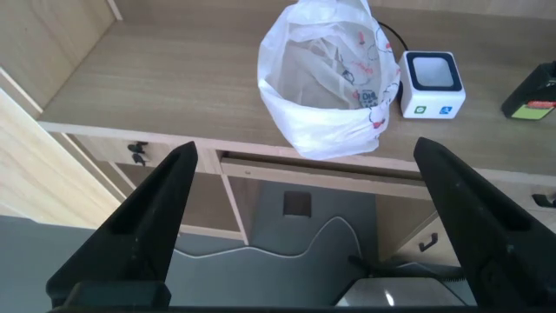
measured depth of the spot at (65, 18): 55.0 centimetres
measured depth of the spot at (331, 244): 109.7 centimetres
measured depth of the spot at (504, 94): 56.0 centimetres
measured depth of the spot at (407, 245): 84.7 centimetres
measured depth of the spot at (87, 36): 60.5 centimetres
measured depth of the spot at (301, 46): 60.6 centimetres
